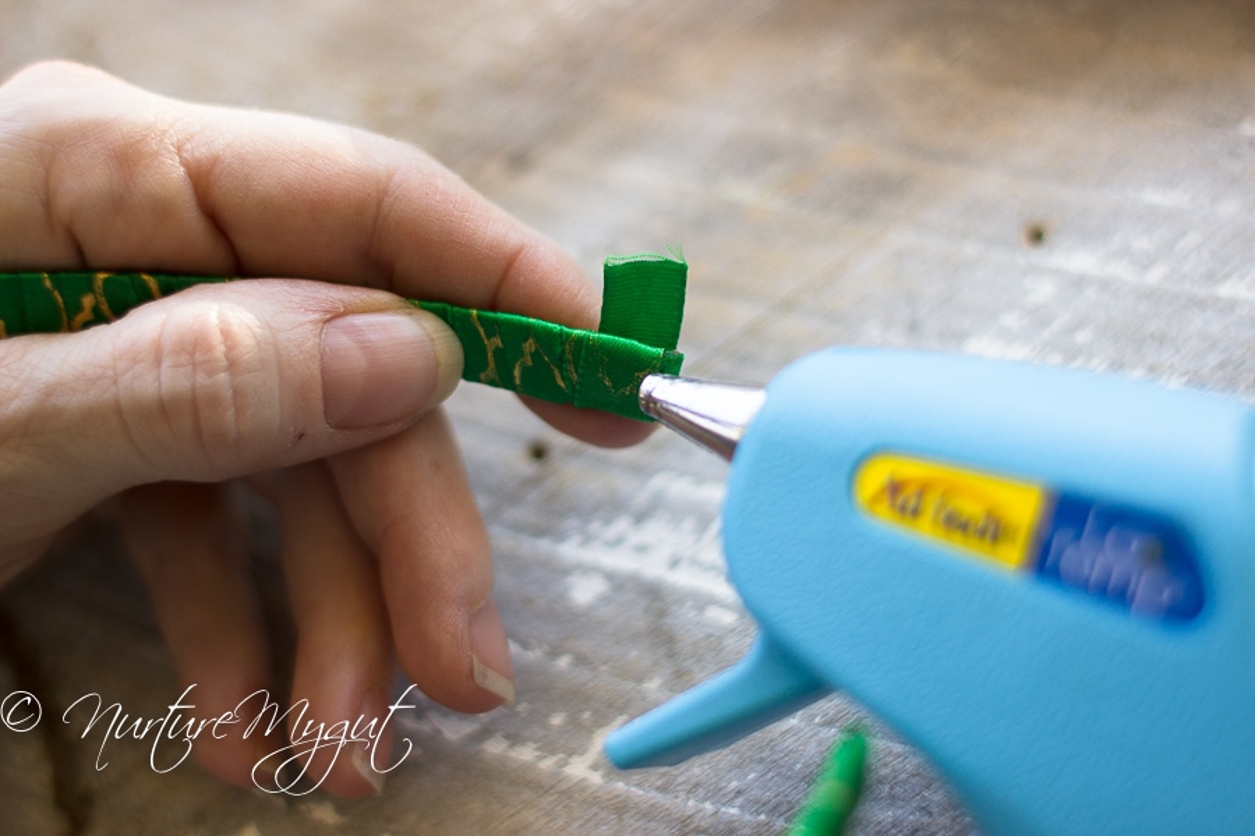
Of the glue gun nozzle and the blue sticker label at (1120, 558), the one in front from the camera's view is the blue sticker label.
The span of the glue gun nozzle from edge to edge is 0.3in.
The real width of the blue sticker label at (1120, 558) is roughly 0.4in.
